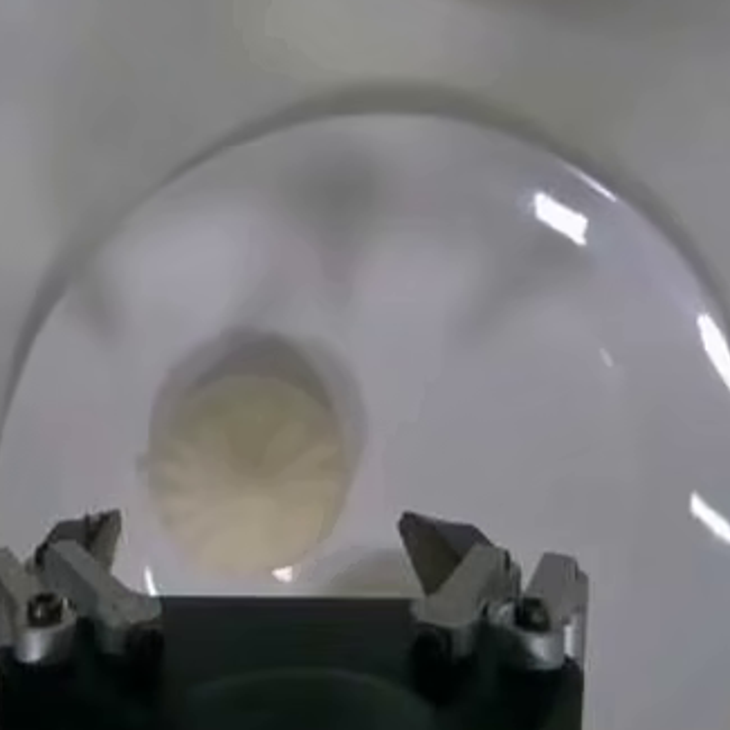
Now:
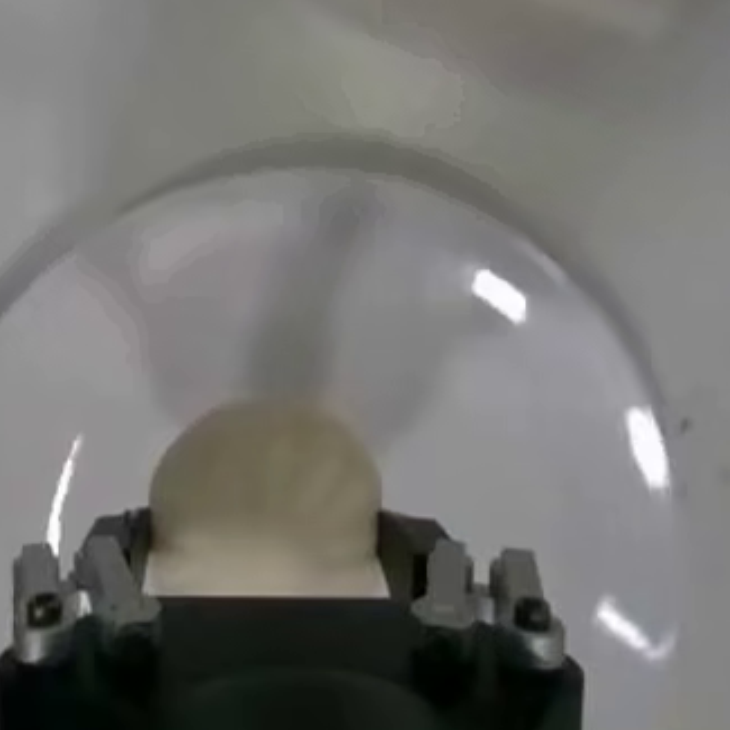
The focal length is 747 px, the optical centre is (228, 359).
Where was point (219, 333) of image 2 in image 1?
[270, 290]
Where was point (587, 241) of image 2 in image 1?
[638, 162]
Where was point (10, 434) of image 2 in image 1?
[74, 408]
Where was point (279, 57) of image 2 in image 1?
[304, 8]
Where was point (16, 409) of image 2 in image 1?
[79, 383]
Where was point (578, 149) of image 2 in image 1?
[620, 68]
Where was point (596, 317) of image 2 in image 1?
[655, 237]
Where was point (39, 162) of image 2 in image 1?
[77, 139]
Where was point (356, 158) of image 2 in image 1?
[391, 102]
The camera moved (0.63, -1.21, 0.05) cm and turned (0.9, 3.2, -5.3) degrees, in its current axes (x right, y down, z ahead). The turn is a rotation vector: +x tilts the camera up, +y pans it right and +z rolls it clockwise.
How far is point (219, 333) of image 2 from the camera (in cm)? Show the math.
Same point in image 1: (270, 290)
Lens distortion: small
With the camera's turn undone = (270, 290) rotated by (-0.9, -3.2, 5.3) degrees = (234, 304)
Shift in y = 304 - 333 = -29 px
Pixels from centre = 304 - 359 = -55 px
Depth = (focal length · move down - pixels from centre · move ahead) / shift = (747 · (-1.21) - (-55) · 0.05) / (-29) = (-903.87 - (-2.75)) / (-29) = -901.12 / (-29) = 31.1 cm
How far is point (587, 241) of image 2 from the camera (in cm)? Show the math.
Same point in image 1: (638, 162)
Lens distortion: small
With the camera's turn undone = (638, 162) rotated by (-0.9, -3.2, 5.3) degrees = (599, 215)
Shift in y = 215 - 241 = -26 px
Pixels from centre = 215 - 359 = -144 px
Depth = (focal length · move down - pixels from centre · move ahead) / shift = (747 · (-1.21) - (-144) · 0.05) / (-26) = (-903.87 - (-7.2)) / (-26) = -896.67 / (-26) = 34.5 cm
